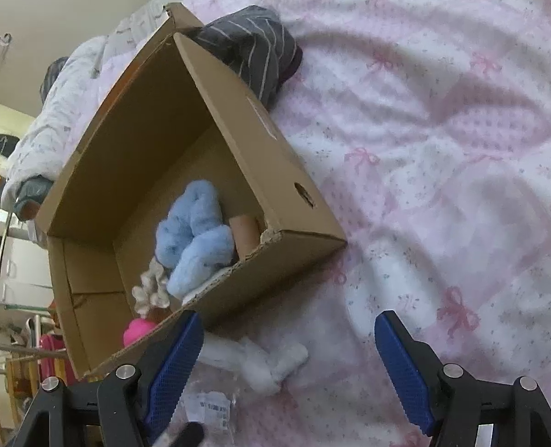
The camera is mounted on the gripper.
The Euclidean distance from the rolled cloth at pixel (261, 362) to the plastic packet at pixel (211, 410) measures 8.7 centimetres.
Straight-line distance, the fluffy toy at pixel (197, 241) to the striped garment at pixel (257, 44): 18.4 centimetres.
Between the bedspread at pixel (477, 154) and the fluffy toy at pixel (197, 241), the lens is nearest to the bedspread.
